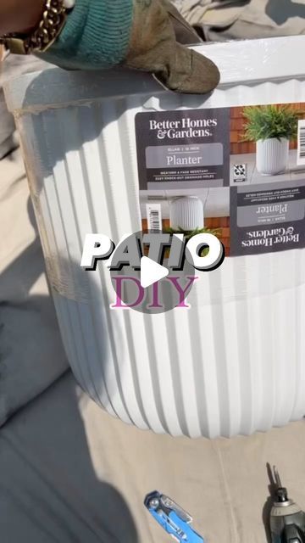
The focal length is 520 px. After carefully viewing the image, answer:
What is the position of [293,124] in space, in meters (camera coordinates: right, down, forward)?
(0.12, -0.13, 0.45)

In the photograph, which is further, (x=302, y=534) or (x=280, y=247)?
(x=302, y=534)

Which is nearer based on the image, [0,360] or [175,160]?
[175,160]

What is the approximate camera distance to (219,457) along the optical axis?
0.84 m

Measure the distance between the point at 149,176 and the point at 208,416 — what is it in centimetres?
27

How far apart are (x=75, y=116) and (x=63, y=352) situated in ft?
1.58

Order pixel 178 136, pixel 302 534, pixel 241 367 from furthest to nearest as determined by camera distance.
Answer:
pixel 302 534, pixel 241 367, pixel 178 136

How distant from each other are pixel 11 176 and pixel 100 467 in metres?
0.49

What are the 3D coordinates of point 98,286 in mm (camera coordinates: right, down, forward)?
(-56, 15, 536)

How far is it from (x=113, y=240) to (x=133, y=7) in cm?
21

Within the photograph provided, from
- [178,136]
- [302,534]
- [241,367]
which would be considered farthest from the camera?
[302,534]

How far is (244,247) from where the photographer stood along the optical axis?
19.2 inches

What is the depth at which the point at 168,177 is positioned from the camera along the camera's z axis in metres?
0.46

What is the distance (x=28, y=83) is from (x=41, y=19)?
152mm

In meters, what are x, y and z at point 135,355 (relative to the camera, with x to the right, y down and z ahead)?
(-0.02, 0.09, 0.55)

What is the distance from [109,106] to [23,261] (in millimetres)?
434

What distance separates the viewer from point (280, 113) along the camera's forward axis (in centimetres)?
45

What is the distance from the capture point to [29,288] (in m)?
0.83

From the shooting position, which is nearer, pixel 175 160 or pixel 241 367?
pixel 175 160

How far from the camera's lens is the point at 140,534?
0.80 meters

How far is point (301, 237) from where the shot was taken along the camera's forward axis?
1.64ft

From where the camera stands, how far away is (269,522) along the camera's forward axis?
788mm

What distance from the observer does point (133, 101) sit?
0.45 m
